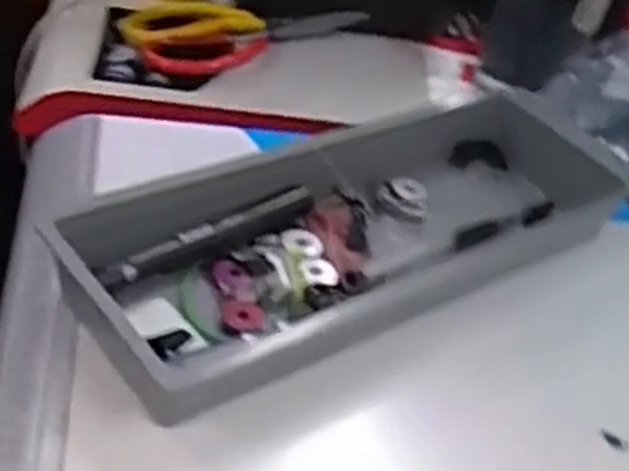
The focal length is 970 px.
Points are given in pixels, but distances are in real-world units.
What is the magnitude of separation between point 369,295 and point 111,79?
0.29 meters

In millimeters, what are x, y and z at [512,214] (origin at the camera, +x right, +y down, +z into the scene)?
(119, -13, 577)

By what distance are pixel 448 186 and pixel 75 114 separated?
0.24 m

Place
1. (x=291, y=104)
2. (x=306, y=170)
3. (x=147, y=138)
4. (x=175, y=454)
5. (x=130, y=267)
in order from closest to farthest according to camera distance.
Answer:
(x=175, y=454) < (x=130, y=267) < (x=306, y=170) < (x=147, y=138) < (x=291, y=104)

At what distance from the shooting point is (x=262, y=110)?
0.65 metres

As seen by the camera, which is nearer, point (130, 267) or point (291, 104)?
point (130, 267)

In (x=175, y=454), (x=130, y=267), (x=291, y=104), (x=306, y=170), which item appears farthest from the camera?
(x=291, y=104)

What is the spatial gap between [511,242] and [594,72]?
0.658 ft

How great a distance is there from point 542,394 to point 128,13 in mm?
437

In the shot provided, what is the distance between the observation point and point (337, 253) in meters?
0.52

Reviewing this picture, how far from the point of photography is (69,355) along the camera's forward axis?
0.45m

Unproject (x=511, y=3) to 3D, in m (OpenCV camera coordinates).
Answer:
(0.142, -0.167, 0.697)

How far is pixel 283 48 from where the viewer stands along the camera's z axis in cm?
72.3

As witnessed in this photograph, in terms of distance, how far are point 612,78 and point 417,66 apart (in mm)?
159

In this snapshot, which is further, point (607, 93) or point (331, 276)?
point (607, 93)

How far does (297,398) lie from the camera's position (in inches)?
17.50

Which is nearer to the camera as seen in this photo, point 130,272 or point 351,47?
point 130,272

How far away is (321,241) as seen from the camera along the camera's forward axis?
520 millimetres

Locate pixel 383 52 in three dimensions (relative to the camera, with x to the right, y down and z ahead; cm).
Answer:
(5.4, -14.3, 75.8)

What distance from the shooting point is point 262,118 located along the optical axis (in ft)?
2.13

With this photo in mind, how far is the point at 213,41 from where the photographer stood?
0.70 metres

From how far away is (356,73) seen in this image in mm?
744

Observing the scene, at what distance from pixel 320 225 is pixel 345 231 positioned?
1.4 cm
